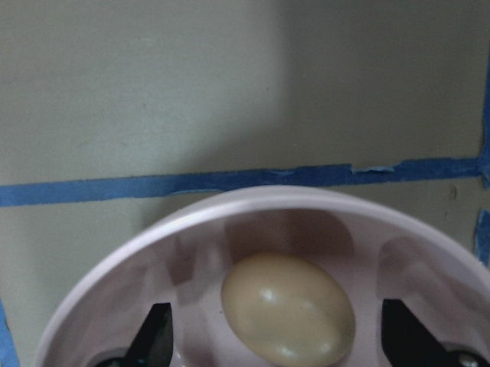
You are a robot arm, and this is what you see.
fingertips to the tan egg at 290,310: 2.7 centimetres.
